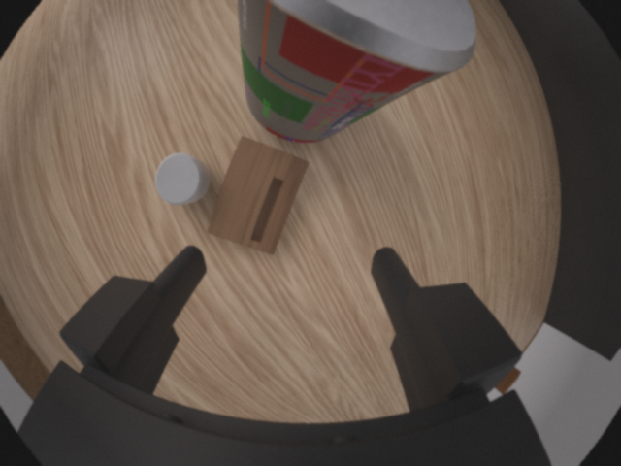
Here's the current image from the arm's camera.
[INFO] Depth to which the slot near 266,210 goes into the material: 0.2 inches
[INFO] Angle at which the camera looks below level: 72°
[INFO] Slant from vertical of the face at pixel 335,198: 90°
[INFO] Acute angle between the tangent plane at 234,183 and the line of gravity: 90°
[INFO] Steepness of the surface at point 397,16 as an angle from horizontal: 0°
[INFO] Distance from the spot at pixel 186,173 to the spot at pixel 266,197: 2.0 inches
